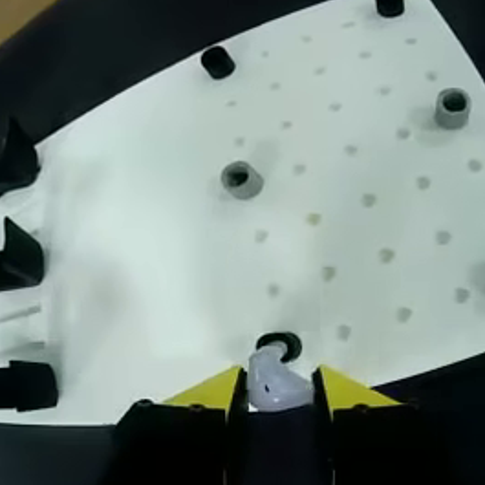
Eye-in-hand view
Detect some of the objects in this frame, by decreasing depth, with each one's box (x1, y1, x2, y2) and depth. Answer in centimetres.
- gray cylindrical peg: [220, 161, 264, 199], 13.7 cm
- gray cylindrical peg: [434, 88, 470, 130], 12.4 cm

